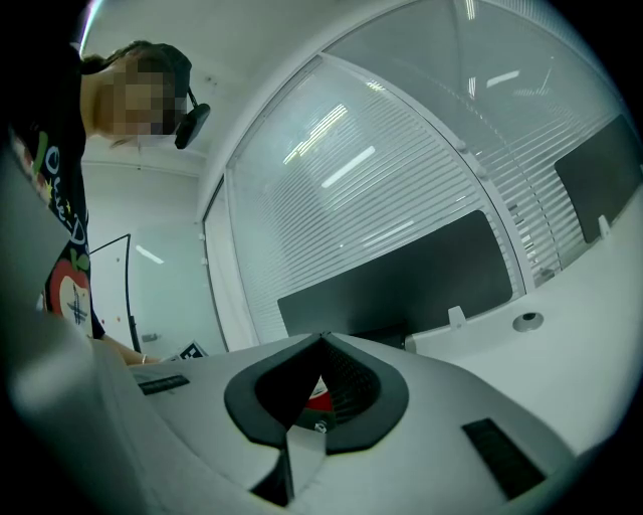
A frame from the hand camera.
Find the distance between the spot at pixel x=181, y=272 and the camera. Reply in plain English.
It's about 52.1 in away.
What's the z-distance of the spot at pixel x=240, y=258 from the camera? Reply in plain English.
It's 37.8 in away.
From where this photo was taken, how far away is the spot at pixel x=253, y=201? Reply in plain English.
Its depth is about 34.2 in.
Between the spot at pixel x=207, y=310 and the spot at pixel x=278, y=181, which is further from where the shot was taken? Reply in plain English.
the spot at pixel x=207, y=310
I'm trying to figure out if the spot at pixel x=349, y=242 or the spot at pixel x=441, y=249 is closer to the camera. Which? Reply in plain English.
The spot at pixel x=441, y=249 is closer.
